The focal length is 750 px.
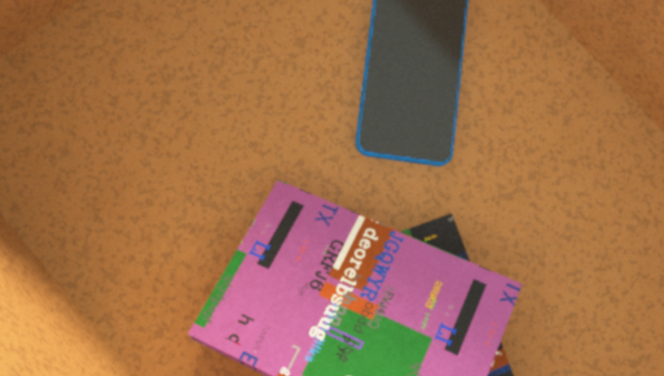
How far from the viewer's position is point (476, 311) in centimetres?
46.6

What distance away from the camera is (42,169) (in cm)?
50.8

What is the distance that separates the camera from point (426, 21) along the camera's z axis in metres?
0.538

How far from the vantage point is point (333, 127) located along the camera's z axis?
1.735 ft

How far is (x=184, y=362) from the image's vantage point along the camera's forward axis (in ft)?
1.628

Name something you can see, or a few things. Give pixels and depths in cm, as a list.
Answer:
- phone (413, 65): 53.2 cm
- book (360, 319): 46.4 cm

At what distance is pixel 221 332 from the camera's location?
0.461 meters
